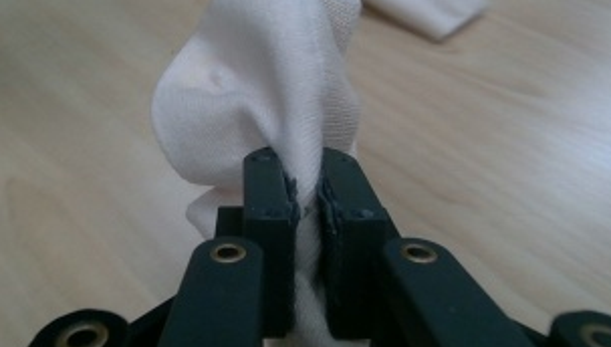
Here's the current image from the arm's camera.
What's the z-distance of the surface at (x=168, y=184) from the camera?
18.9 cm
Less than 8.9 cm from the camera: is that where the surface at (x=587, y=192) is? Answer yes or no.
no
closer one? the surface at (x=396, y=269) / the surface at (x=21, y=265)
the surface at (x=396, y=269)
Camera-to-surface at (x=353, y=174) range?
9.2 cm
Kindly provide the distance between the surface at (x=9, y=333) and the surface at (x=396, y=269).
14.9 cm
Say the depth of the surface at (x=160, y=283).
16.4 cm
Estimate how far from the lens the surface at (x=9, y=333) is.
14.7 cm
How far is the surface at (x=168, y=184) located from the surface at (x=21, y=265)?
6.6 cm
